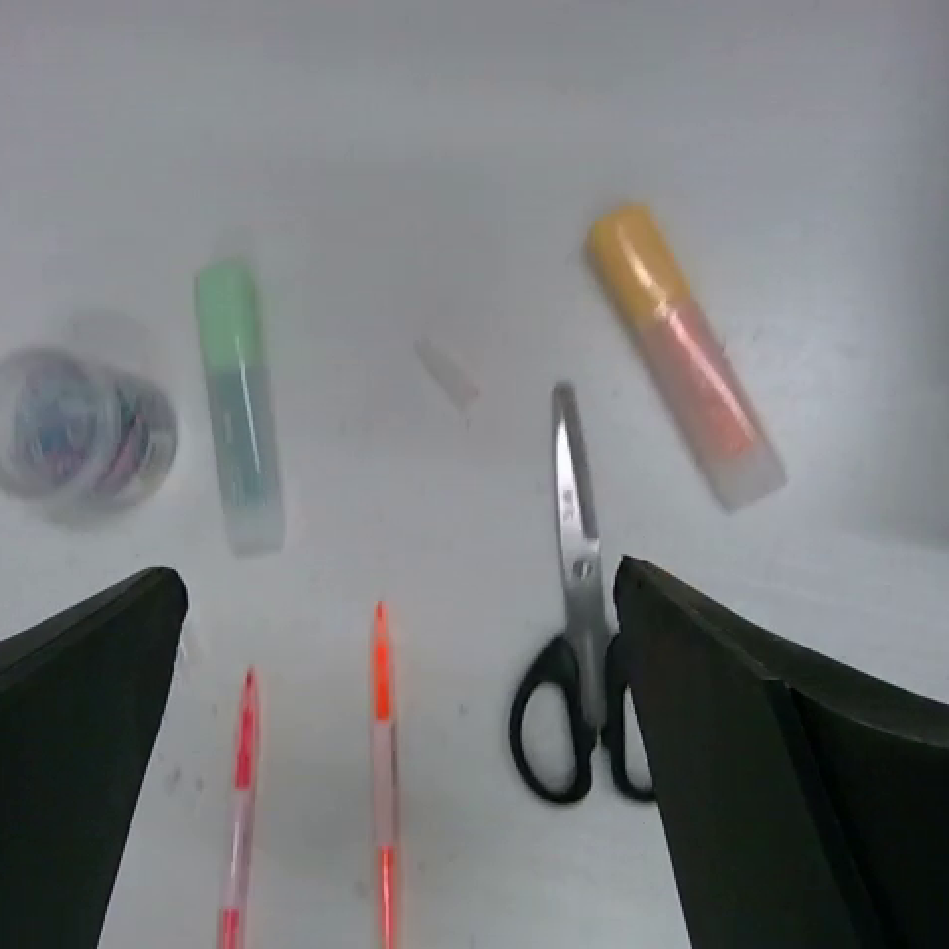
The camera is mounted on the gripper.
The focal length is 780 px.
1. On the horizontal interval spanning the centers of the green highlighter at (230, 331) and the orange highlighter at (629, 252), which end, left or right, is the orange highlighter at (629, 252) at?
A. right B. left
A.
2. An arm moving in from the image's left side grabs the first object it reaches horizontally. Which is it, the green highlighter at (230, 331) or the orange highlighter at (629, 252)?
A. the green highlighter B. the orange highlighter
A.
